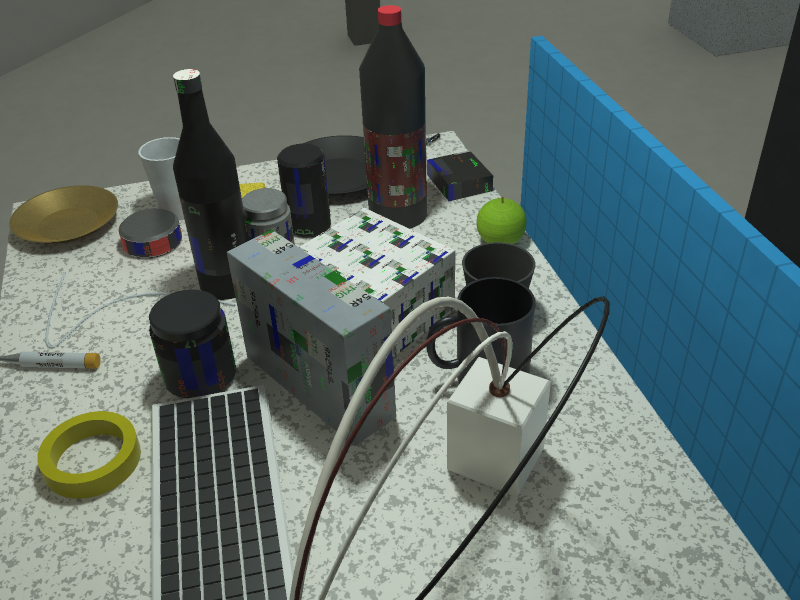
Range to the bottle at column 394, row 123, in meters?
1.15 m

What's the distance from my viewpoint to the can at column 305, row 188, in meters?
1.20 m

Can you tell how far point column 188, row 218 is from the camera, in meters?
1.08 m

